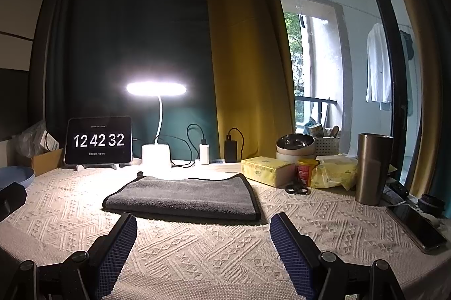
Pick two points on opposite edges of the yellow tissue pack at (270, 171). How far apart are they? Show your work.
Physical span ≈ 15.2 cm
Opposite edges: (241, 164), (294, 178)
Span in the image = sqrt((294 - 241)^2 + (178 - 164)^2) = 55 px
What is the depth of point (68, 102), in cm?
69.3
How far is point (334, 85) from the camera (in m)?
1.998
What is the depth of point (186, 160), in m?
0.728
